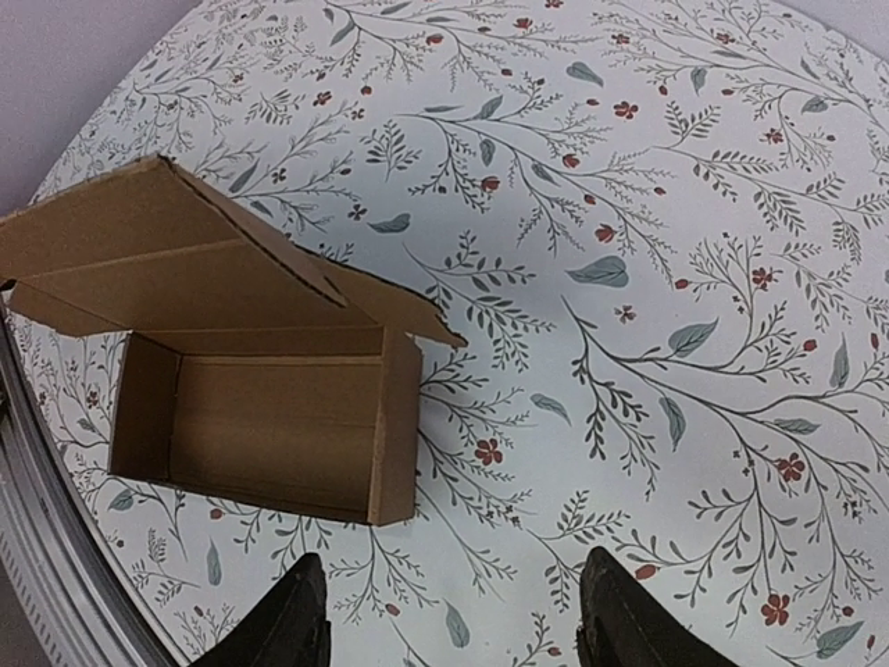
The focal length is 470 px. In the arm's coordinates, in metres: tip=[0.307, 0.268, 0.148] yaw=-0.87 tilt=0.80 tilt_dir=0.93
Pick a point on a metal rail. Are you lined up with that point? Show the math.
Metal rail: at (90, 621)
Going straight down, the gripper lands at: (515, 525)
Offset right in the picture ≈ -0.329 m
Offset up in the picture ≈ -0.109 m
Picture right, in the arm's axes = (cos(yaw), sin(yaw)) = (cos(-0.87), sin(-0.87)) = (0.645, -0.764)
Picture up, in the arm's axes = (-sin(yaw), cos(yaw)) = (0.764, 0.645)
Move = offset right × picture right + offset up × picture up = -0.329 × (0.645, -0.764) + (-0.109) × (0.764, 0.645) = (-0.295, 0.181) m
Goal = tip + move = (0.307, 0.268) + (-0.295, 0.181) = (0.012, 0.449) m
Length of the move = √((-0.295)² + 0.181²) = 0.346 m
Lined up (within 0.02 m)? 0.346 ≥ 0.02, so no
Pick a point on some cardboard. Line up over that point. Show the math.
Cardboard: at (270, 382)
Going straight down, the gripper lands at: (515, 525)
Offset right in the picture ≈ -0.140 m
Offset up in the picture ≈ 0.082 m
Picture right, in the arm's axes = (cos(yaw), sin(yaw)) = (cos(-0.87), sin(-0.87)) = (0.645, -0.764)
Picture up, in the arm's axes = (-sin(yaw), cos(yaw)) = (0.764, 0.645)
Move = offset right × picture right + offset up × picture up = -0.140 × (0.645, -0.764) + 0.082 × (0.764, 0.645) = (-0.028, 0.160) m
Goal = tip + move = (0.307, 0.268) + (-0.028, 0.160) = (0.279, 0.428) m
Length of the move = √((-0.028)² + 0.160²) = 0.162 m
Already lined up (within 0.02 m)? 0.162 ≥ 0.02, so no
